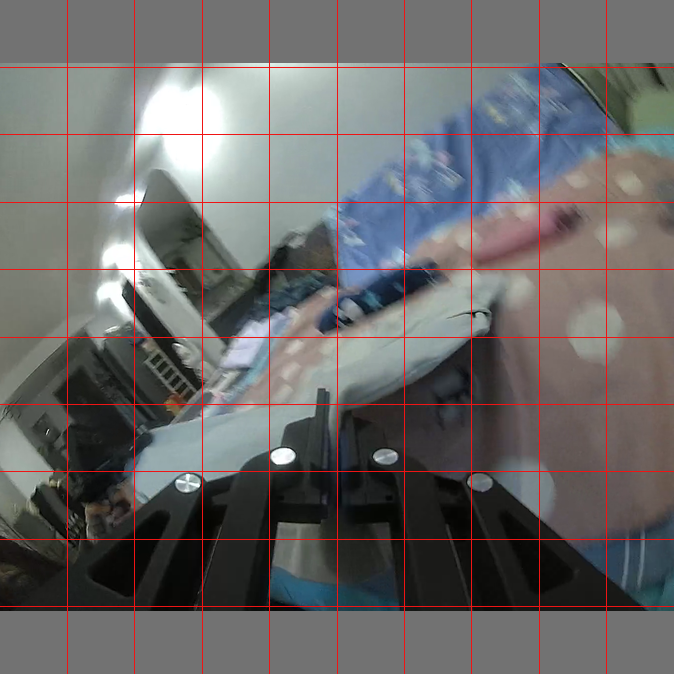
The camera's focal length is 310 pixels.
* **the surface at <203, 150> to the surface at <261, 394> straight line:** 194 cm.
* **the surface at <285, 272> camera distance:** 187 cm.
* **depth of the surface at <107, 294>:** 384 cm.
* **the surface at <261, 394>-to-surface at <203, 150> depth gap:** 89 cm.
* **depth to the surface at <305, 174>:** 163 cm.
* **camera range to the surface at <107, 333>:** 404 cm.
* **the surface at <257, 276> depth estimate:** 201 cm.
